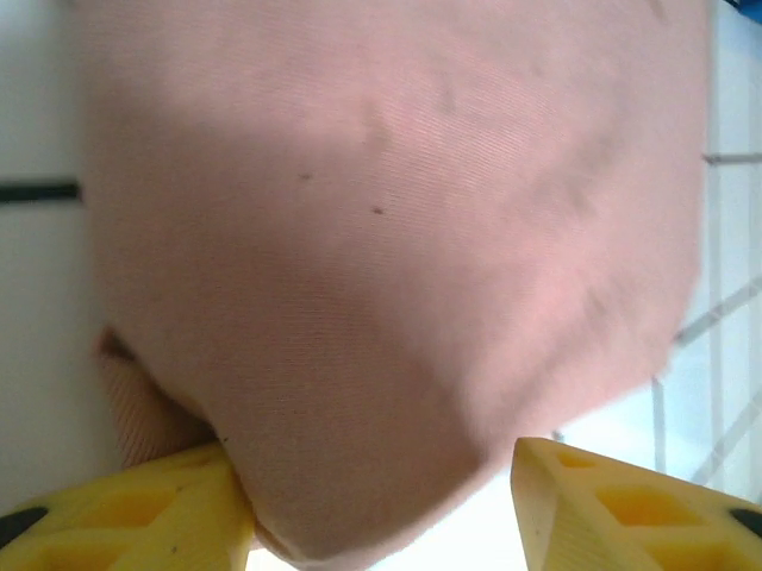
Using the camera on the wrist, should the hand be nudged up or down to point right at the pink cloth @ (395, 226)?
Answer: Up.
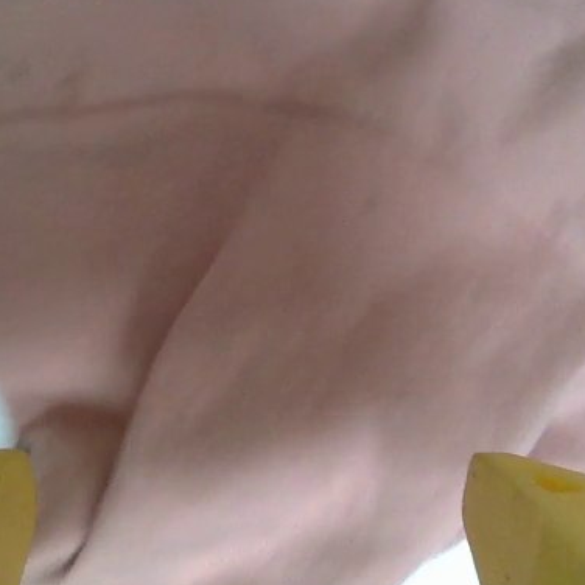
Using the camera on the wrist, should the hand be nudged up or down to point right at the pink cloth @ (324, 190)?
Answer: Up.
